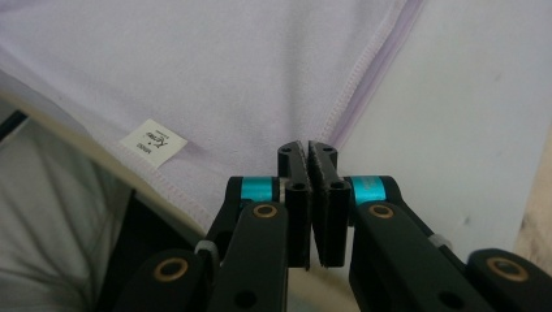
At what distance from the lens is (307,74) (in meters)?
0.170

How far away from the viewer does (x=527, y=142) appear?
0.409 feet

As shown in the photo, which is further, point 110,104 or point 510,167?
point 110,104

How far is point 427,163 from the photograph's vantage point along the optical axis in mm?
130

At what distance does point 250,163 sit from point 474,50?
0.448ft

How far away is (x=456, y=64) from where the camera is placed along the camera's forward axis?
15.2 centimetres

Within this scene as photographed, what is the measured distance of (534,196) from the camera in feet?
0.375

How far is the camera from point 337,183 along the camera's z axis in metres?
0.080

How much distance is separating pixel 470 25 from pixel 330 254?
16.1cm

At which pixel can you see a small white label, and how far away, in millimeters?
(154, 143), 172 millimeters

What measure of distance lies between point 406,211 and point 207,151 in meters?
0.117

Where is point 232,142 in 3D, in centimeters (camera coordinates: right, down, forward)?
(-2.5, -0.8, 16.1)

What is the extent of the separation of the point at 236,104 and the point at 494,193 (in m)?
0.135

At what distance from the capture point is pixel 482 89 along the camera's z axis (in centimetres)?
14.1

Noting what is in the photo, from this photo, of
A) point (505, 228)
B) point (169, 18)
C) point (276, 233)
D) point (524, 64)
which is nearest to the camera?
point (276, 233)

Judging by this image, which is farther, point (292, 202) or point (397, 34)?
point (397, 34)

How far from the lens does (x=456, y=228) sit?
0.115 m

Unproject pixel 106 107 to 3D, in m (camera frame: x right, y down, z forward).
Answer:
(-0.118, -0.034, 0.196)
